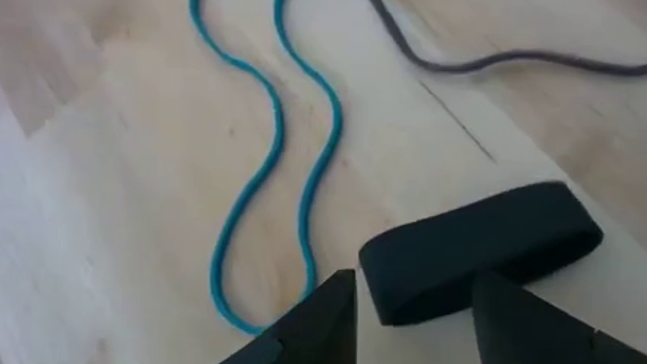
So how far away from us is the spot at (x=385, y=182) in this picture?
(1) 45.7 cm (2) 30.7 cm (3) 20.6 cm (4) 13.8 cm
4
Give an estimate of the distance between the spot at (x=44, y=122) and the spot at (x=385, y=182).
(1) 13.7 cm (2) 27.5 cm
1
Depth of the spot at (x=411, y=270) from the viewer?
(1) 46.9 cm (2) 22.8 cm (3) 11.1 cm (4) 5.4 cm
3
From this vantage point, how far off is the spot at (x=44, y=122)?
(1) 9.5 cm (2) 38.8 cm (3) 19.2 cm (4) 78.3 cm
3
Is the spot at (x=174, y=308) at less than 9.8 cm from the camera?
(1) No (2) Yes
1
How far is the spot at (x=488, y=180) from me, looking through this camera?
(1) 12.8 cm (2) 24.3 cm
1
